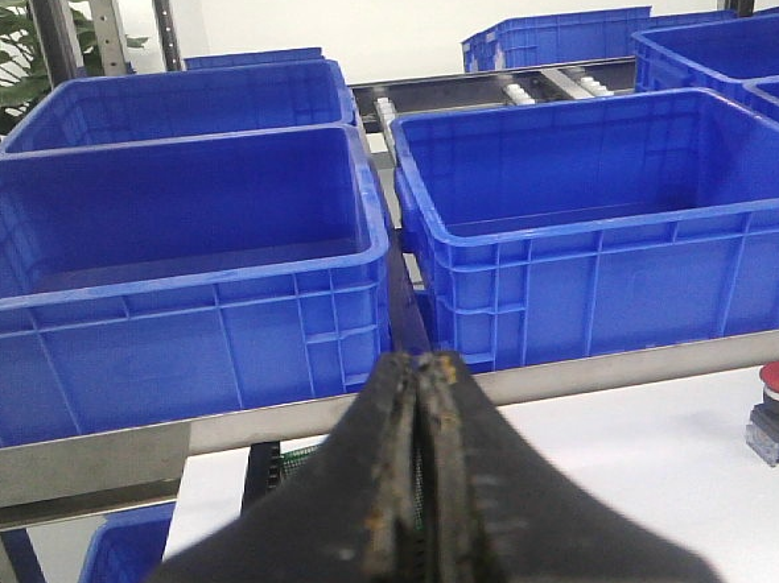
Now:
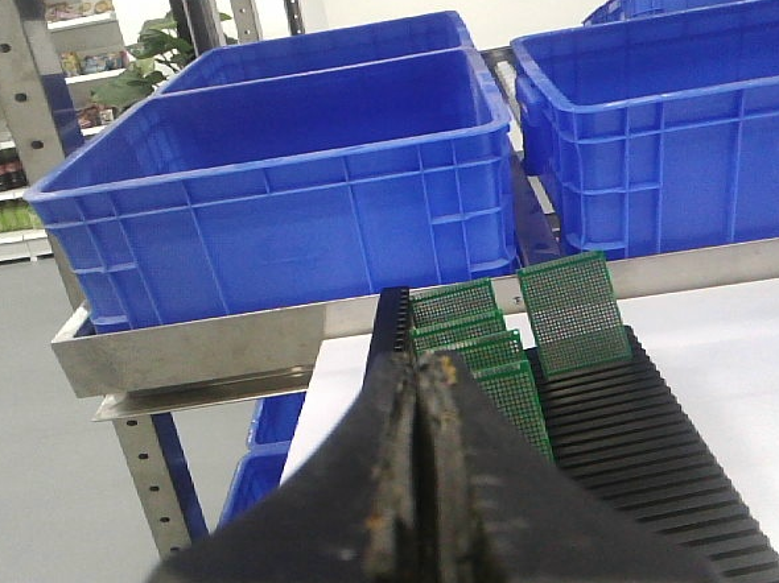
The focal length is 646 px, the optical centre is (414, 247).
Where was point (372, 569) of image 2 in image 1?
on the gripper
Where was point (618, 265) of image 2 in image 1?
[487, 377]
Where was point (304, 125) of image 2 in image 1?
[171, 193]
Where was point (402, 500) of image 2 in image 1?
on the gripper
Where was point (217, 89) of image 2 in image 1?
[72, 151]
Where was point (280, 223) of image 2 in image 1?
[141, 344]
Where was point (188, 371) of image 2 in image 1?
[34, 491]
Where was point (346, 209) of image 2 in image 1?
[215, 330]
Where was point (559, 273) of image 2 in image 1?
hidden
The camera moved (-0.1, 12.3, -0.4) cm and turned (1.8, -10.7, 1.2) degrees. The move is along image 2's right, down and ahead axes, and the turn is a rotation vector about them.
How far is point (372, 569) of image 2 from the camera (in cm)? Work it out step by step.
In image 1: it moves with the camera, so can't triangulate
Depth by eye ≈ 5.7 cm
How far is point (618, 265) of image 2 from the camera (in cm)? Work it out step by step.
In image 1: (487, 377)
Lens distortion: small
With the camera's turn undone = (487, 377) rotated by (-1.8, 10.7, -1.2) degrees = (617, 401)
Disparity in y = 401 − 265 = 136 px
Pixels from centre = 401 − 247 = 154 px
Depth = (focal length × move down − pixels from centre × move ahead) / disparity = (646 × 12.3 − 154 × (-0.4)) / 136 = (7945.8 − (-61.6)) / 136 = 8007.4 / 136 = 58.9 cm
